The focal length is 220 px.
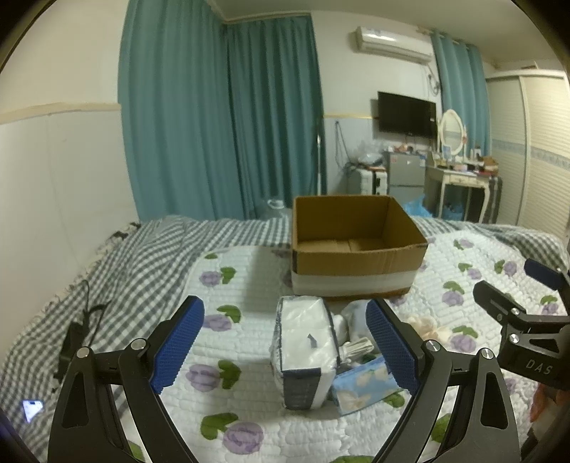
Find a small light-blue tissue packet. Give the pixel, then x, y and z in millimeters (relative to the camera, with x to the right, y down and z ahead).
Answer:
[363, 388], at (84, 152, 177)

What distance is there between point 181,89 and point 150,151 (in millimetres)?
514

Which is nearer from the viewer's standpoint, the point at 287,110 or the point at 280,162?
the point at 287,110

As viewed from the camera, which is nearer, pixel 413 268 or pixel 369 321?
pixel 369 321

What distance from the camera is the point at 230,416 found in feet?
0.618

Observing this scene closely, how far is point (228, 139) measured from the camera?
74.10 inches

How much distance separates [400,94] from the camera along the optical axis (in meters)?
1.659

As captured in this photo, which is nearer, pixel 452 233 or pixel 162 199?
pixel 452 233

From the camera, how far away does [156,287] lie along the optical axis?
36.7 centimetres

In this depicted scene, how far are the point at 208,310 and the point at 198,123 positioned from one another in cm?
140.4

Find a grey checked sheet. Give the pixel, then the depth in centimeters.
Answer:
(118, 263), 48.9 centimeters

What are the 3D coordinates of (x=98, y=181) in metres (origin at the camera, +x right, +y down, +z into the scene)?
(-0.585, -0.187, 0.503)

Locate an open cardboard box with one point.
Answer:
(356,249)

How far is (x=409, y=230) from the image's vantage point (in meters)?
0.340

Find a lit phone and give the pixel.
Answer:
(32, 407)

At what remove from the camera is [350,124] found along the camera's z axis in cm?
190.1

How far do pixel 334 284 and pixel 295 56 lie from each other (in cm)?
234.1

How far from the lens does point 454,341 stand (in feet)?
0.763

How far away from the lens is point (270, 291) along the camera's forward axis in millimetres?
405

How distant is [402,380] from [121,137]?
3.037ft

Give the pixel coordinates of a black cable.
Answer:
(76, 331)

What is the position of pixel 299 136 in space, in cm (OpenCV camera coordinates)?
(18.3, -105.0, 207.4)
